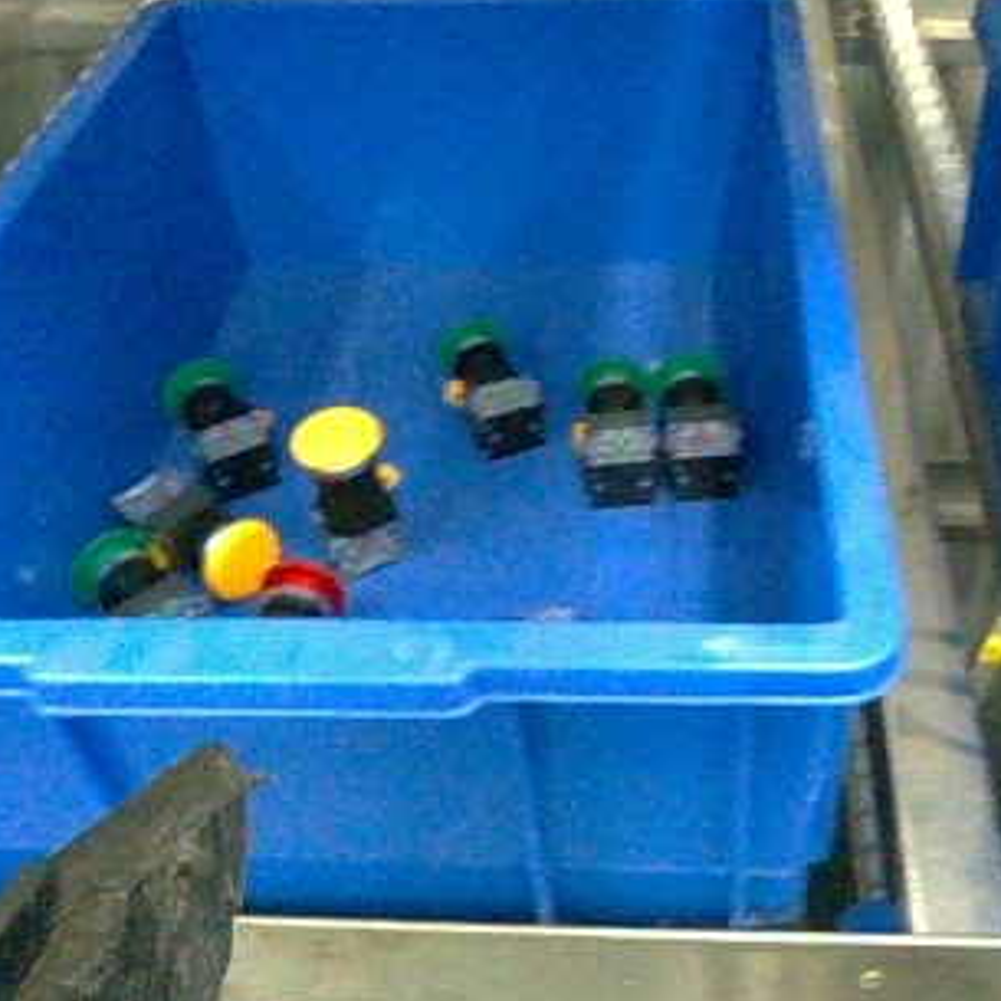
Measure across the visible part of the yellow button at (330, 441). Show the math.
True size ≈ 4.3 cm
Edge pixels: (290, 441), (382, 441)
Size in the image = 382 − 290 = 92 px
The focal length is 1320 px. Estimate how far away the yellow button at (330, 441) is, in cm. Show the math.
Depth = focal length × true size ÷ size in the image = 1320 × 4.3 ÷ 92 = 61.7 cm
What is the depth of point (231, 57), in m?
0.75
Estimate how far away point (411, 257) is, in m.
0.84
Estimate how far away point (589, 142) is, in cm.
78.9
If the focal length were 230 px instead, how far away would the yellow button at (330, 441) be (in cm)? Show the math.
Depth = focal length × true size ÷ size in the image = 230 × 4.3 ÷ 92 = 10.8 cm
